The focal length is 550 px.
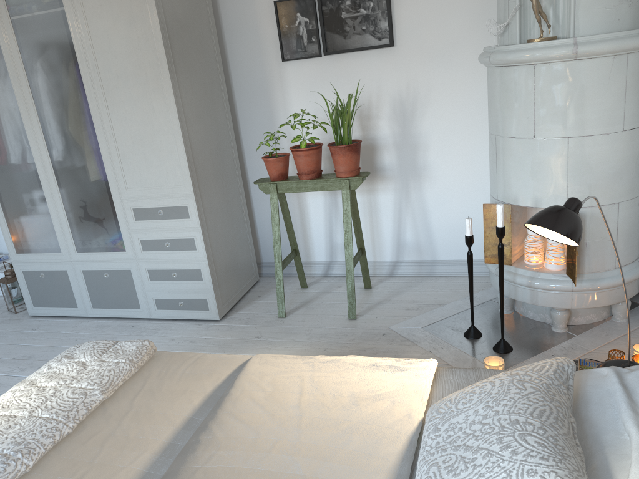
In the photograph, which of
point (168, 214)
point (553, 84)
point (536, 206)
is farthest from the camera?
point (168, 214)

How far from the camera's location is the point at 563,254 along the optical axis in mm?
2588

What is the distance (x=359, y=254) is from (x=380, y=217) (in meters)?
0.40

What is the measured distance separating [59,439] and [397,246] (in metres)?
2.53

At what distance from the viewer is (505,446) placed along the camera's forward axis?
947 mm

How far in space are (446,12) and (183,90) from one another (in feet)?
4.89

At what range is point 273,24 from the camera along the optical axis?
10.9 feet

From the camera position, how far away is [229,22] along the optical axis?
11.1ft

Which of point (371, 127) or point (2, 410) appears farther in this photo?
point (371, 127)

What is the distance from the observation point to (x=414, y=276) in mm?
3559

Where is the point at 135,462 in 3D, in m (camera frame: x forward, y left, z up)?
(1.31, 0.43, -0.50)

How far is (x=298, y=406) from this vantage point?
53.7 inches

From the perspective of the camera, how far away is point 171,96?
286cm

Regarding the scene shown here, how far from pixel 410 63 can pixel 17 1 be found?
398 cm

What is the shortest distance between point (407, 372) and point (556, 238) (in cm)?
60

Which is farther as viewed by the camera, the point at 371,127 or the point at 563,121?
the point at 371,127

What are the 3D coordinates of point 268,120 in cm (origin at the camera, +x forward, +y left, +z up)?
(354, 33, 83)

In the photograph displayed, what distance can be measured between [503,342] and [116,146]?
2275mm

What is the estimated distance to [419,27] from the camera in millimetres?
3091

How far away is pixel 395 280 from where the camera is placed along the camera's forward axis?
3.53m

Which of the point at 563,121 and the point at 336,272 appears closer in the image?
the point at 563,121

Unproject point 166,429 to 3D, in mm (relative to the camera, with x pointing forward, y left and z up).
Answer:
(1423, 392, -463)

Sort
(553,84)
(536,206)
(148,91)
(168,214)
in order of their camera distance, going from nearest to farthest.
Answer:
(553,84)
(536,206)
(148,91)
(168,214)
